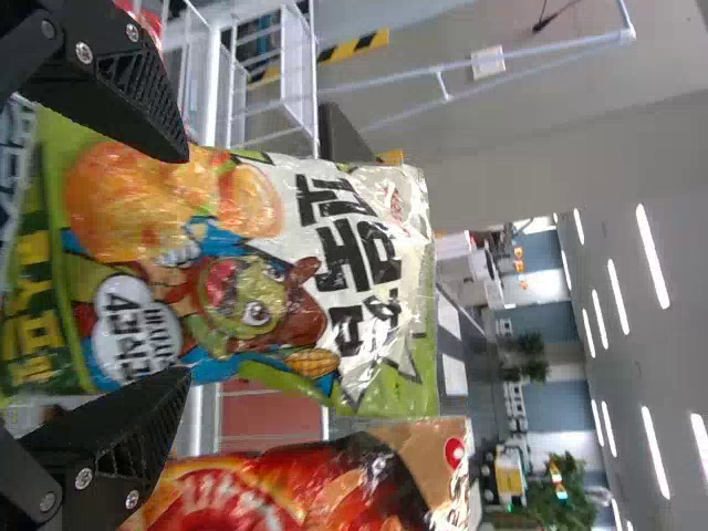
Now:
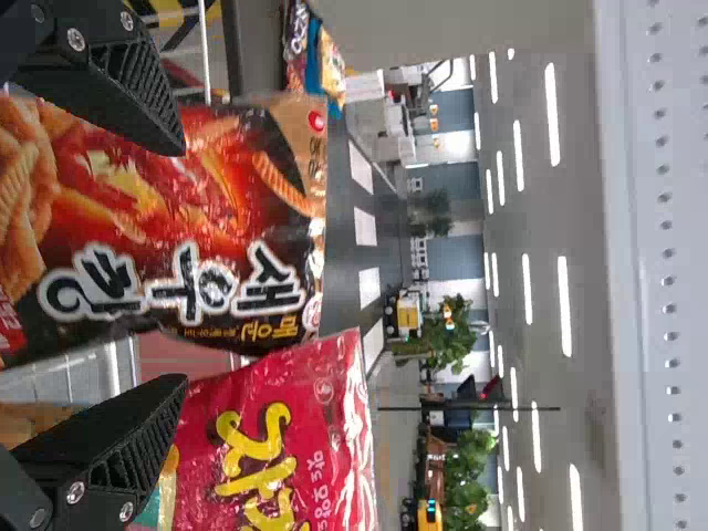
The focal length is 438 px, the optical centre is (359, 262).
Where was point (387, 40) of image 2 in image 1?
[473, 205]
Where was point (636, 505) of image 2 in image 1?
out of view
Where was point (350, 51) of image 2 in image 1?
[436, 217]
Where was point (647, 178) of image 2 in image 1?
out of view
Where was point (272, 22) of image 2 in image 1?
hidden
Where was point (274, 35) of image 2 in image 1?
hidden
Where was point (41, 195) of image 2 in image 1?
out of view
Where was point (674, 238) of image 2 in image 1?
out of view
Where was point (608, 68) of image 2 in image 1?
out of view
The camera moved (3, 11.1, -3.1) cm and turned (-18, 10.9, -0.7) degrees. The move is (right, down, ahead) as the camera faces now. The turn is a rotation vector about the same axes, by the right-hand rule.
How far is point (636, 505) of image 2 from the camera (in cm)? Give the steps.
In image 1: out of view, so can't triangulate
Depth by eye ~ 25.5 cm
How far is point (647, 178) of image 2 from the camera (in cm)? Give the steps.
In image 1: out of view, so can't triangulate
Depth by eye ~ 24.6 cm
